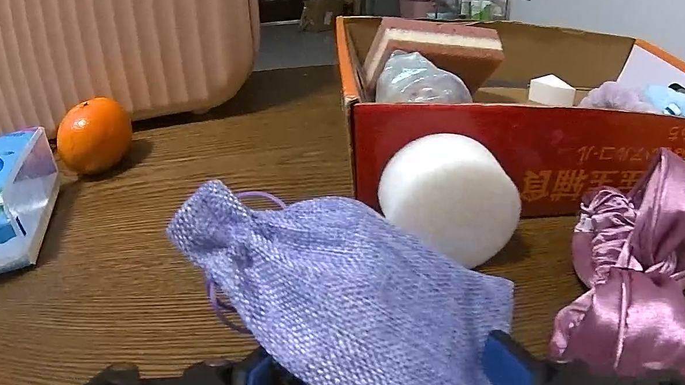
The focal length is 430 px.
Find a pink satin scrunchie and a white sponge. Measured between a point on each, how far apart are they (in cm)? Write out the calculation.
Pink satin scrunchie: pixel (638, 246), depth ≈ 16.2 cm
White sponge: pixel (444, 189), depth ≈ 18.0 cm
Difference in the image plane ≈ 8.5 cm
Depth difference = 18.0 − 16.2 = 1.8 cm
Distance = √(difference in the image plane² + depth difference²) = √(8.5² + 1.8²) = 8.7 cm
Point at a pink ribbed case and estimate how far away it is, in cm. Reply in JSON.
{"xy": [74, 0], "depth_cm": 24.4}
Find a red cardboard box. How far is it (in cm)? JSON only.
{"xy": [557, 151], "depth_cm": 21.0}
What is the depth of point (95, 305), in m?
0.181
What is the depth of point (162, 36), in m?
0.288
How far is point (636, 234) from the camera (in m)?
0.160
